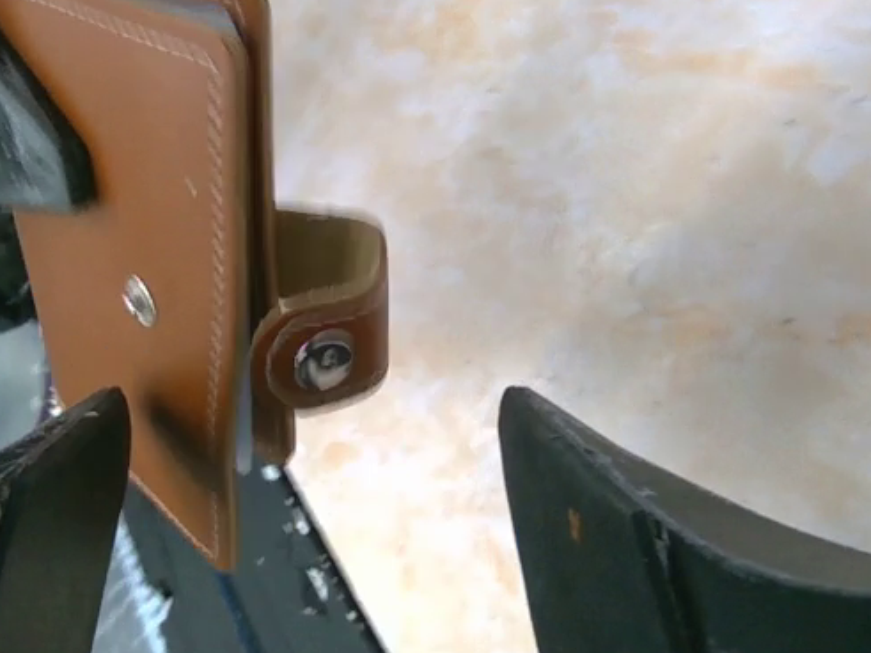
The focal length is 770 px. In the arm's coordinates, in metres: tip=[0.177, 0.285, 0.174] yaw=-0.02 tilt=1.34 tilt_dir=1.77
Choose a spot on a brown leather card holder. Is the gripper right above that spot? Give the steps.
Brown leather card holder: pixel (206, 291)
Going straight down, the gripper lands at: (315, 403)
Error right in the picture ≈ 0.013 m (measured in the arm's xy plane; from this camera angle, the point appears left of the landing spot)
Error up in the picture ≈ 0.008 m
Picture right, in the arm's axes = (cos(yaw), sin(yaw)) = (cos(-0.02), sin(-0.02)) = (1.000, -0.020)
Picture up, in the arm's axes = (-sin(yaw), cos(yaw)) = (0.020, 1.000)
Move = error right × picture right + error up × picture up = 0.013 × (1.000, -0.020) + 0.008 × (0.020, 1.000) = (0.013, 0.008) m
Goal = tip + move = (0.177, 0.285) + (0.013, 0.008) = (0.190, 0.293) m
Length of the move = √(0.013² + 0.008²) = 0.015 m
Lined up (within 0.02 m)? 0.015 < 0.02, so yes
